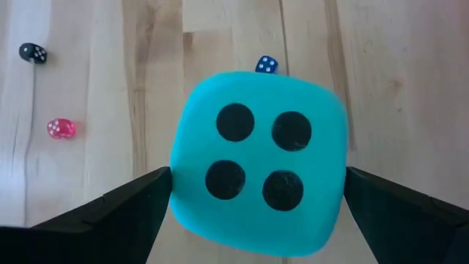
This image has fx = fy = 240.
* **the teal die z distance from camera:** 10 centimetres
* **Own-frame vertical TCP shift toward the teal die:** up
